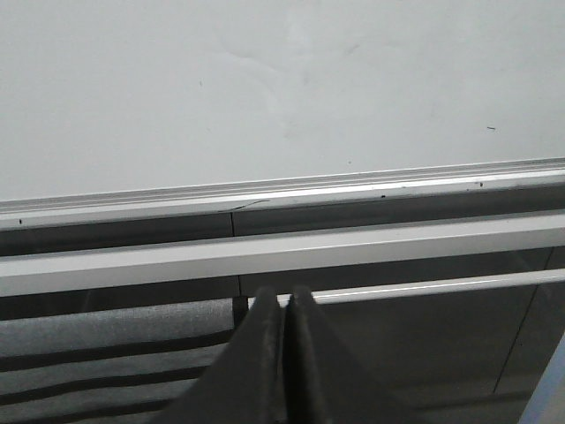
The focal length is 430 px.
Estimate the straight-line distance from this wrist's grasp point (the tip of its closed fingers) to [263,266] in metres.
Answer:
0.186

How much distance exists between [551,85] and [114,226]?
27.3 centimetres

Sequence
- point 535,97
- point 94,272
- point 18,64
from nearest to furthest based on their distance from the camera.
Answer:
1. point 18,64
2. point 535,97
3. point 94,272

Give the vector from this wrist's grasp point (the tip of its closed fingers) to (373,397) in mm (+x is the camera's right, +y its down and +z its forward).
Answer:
(14, -2, -49)

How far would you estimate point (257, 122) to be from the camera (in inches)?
9.68

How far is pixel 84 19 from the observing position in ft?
0.681

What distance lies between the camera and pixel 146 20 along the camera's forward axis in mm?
210

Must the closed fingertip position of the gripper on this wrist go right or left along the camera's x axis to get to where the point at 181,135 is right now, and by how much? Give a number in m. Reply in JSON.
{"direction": "left", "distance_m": 0.057}

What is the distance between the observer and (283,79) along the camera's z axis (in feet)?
0.765

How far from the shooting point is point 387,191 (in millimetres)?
275

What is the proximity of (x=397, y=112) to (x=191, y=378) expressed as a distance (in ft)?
0.887

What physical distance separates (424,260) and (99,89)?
244 mm

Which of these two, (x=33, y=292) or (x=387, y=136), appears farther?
(x=33, y=292)

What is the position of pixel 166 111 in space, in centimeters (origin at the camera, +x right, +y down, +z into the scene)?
(-6.3, -4.5, 23.7)

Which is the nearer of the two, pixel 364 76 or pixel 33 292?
pixel 364 76

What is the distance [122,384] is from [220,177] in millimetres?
213

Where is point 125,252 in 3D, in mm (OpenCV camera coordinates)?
(-105, 39, 293)

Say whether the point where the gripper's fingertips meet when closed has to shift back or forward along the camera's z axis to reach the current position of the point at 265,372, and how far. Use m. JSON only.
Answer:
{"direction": "back", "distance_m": 0.043}

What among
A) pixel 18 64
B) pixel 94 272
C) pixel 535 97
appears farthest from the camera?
pixel 94 272

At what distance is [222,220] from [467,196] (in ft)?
0.532

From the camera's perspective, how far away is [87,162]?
251 millimetres

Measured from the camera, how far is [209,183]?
26.6cm

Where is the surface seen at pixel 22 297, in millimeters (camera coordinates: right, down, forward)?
(-181, 71, 305)

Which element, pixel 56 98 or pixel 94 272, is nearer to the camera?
pixel 56 98

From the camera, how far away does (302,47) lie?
8.82 inches

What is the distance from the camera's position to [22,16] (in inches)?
8.04

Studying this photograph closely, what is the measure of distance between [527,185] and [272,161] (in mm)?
166
